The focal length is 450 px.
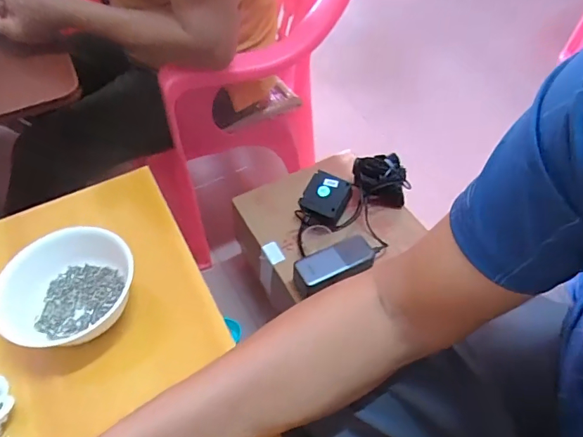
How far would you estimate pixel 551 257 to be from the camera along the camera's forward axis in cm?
25.4

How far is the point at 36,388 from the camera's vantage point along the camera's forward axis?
15.35 inches

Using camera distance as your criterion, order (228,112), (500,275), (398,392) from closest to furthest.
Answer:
(500,275) < (398,392) < (228,112)

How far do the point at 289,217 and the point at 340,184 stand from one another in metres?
0.128

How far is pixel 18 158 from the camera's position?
0.741 m

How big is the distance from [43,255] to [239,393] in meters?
0.246

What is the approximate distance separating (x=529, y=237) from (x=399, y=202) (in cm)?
59.0

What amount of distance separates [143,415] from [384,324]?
0.176 meters

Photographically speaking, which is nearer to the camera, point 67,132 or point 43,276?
point 43,276

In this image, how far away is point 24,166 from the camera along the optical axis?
751mm

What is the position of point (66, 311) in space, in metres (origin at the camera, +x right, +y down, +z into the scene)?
(-0.209, 0.087, 0.425)

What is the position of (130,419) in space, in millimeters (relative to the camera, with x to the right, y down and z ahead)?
(-100, 125, 282)

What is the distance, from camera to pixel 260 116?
0.864 meters

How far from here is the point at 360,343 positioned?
332mm

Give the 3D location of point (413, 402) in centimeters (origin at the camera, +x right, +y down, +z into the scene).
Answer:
(10.6, 16.1, 38.6)

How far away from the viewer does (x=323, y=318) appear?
333mm

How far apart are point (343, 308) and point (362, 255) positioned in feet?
1.284

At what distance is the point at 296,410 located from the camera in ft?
1.030

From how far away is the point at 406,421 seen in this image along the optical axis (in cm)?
38.7

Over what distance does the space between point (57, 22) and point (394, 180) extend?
572mm

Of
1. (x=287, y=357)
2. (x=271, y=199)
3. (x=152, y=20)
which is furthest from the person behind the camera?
(x=271, y=199)

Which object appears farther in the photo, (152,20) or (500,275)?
(152,20)

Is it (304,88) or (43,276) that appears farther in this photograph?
(304,88)
